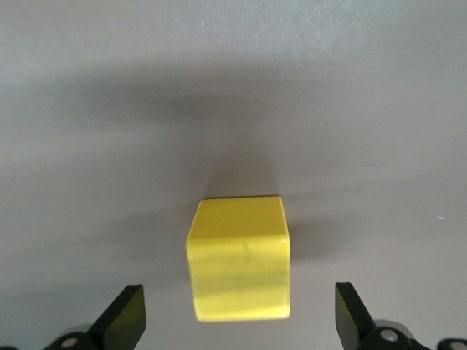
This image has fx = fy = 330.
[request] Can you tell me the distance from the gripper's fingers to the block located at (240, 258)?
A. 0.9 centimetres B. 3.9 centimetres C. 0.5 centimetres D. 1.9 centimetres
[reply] D
